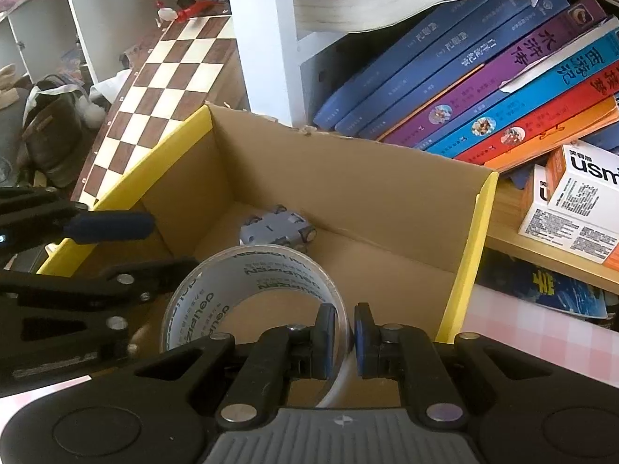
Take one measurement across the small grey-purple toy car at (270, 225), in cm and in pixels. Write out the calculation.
Physical span ~ 5.9 cm
Endpoints: (242, 224), (315, 229)
Span in the image = sqrt((315 - 242)**2 + (229 - 224)**2) = 73 px
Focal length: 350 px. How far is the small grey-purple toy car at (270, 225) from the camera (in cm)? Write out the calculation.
Depth = focal length * physical span / span in the image = 350 * 5.9 / 73 = 28.3 cm
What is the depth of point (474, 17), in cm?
21.5
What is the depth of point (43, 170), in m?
0.29
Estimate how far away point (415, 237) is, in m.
0.28
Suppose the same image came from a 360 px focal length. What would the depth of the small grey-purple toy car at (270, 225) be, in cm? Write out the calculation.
Depth = focal length * physical span / span in the image = 360 * 5.9 / 73 = 29.1 cm
